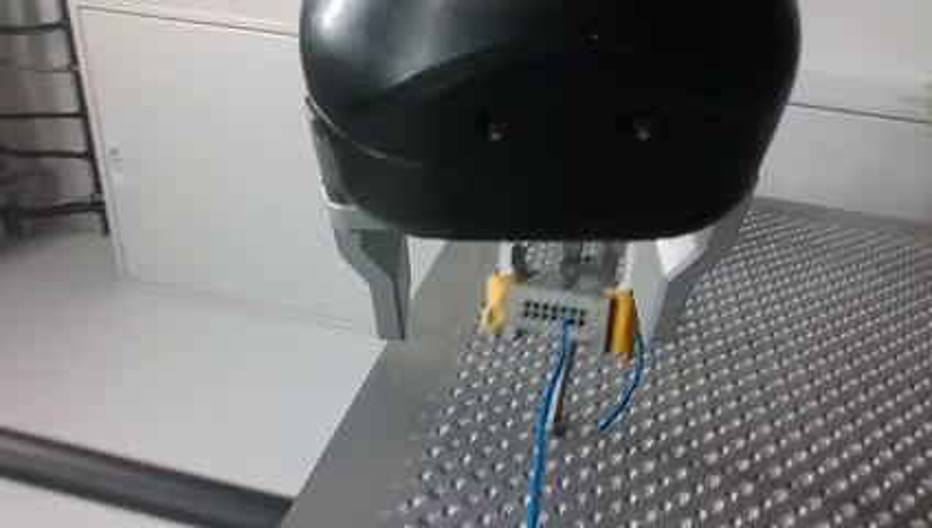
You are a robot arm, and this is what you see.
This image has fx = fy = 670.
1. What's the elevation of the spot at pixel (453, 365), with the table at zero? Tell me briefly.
It's 0.0 centimetres up.
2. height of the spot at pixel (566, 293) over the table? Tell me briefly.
It's 15.9 centimetres up.
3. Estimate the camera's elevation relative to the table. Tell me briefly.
The camera is at 29.6 centimetres.
